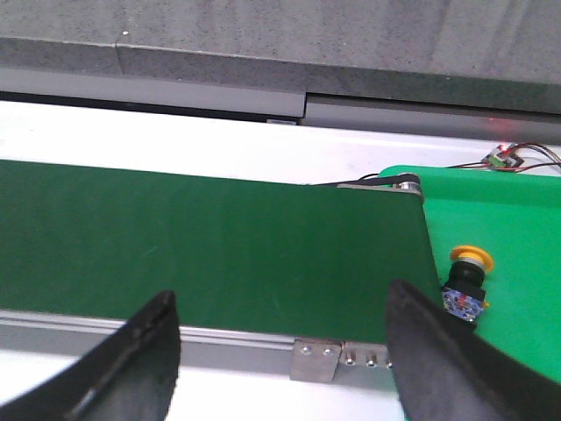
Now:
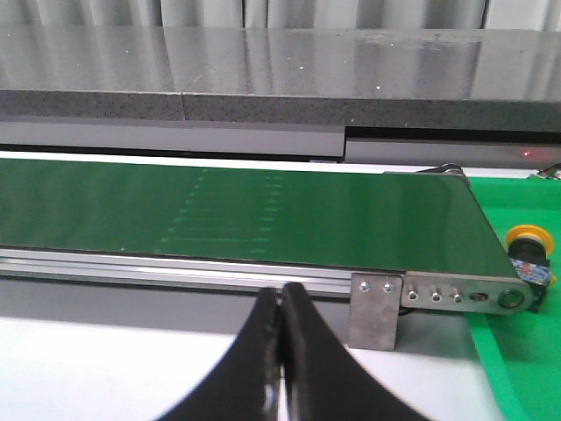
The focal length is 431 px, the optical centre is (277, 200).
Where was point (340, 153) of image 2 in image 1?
[300, 114]
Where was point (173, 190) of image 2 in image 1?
[111, 212]
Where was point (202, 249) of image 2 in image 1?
hidden
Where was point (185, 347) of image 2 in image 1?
hidden
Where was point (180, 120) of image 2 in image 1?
[117, 74]
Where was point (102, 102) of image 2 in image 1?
[22, 49]
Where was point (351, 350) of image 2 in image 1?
[291, 382]
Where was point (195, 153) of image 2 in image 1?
[139, 105]
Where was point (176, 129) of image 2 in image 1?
[114, 80]
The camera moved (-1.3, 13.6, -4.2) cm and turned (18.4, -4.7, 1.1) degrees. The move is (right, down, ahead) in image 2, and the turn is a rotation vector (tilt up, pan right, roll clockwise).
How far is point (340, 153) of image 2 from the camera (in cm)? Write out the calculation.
Same point in image 1: (300, 114)
Lens distortion: small
Without the rotation = (300, 114) rotated by (-18.4, 4.7, -1.1) degrees = (335, 253)
Disparity in y = 253 - 153 = 100 px
Pixels from centre = 253 - 200 = 53 px
Depth = (focal length · move down - pixels from centre · move ahead) / disparity = (431 · 13.6 - 53 · (-4.2)) / 100 = (5861.6 - (-222.6)) / 100 = 6084.2 / 100 = 60.8 cm
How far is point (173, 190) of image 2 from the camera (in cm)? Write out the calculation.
Same point in image 1: (111, 212)
Lens distortion: small
Without the rotation = (111, 212) rotated by (-18.4, 4.7, -1.1) degrees = (143, 357)
Disparity in y = 357 - 190 = 167 px
Pixels from centre = 357 - 200 = 157 px
Depth = (focal length · move down - pixels from centre · move ahead) / disparity = (431 · 13.6 - 157 · (-4.2)) / 167 = (5861.6 - (-659.4)) / 167 = 6521 / 167 = 39.0 cm
